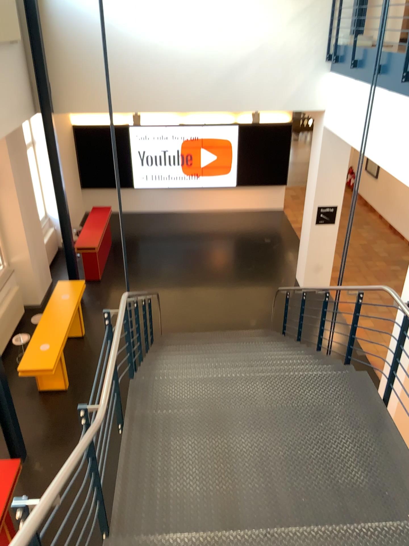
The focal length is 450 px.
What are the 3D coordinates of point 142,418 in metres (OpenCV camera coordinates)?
(-0.49, 1.21, 3.63)

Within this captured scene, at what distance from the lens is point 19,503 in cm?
160

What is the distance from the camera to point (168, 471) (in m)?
3.20

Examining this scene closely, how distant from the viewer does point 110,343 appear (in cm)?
291

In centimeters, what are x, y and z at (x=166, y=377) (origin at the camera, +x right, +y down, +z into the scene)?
(-35, 103, 423)

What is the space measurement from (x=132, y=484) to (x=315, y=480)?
126 centimetres

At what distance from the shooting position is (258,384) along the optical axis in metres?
4.05

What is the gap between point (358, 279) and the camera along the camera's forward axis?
453cm

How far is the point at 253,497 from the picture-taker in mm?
3035

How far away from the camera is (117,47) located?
13.8 feet

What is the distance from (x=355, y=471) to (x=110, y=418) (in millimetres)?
1778

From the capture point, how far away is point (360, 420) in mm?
3625

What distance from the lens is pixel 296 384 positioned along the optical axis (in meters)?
4.02

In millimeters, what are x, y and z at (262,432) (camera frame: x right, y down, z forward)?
(452, 1282, 3516)

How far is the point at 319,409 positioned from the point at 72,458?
8.17ft

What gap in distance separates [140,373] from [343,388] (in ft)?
6.26
